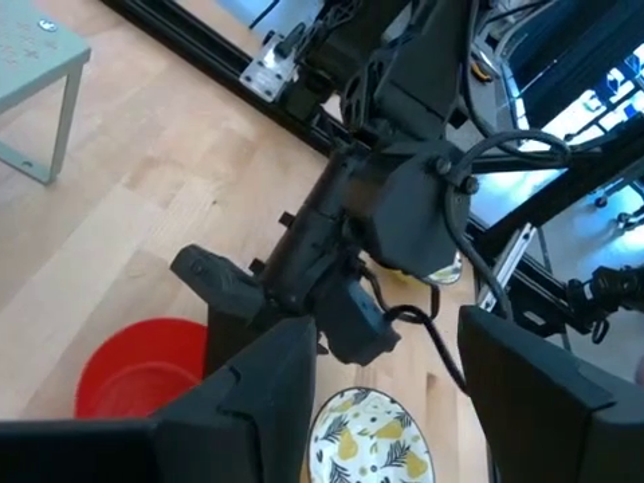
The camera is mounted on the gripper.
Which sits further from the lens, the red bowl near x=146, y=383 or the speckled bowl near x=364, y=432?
speckled bowl
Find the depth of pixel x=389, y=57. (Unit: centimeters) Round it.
29
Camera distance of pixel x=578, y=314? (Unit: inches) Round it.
29
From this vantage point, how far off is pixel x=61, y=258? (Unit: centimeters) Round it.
34
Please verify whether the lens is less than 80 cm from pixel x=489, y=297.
yes
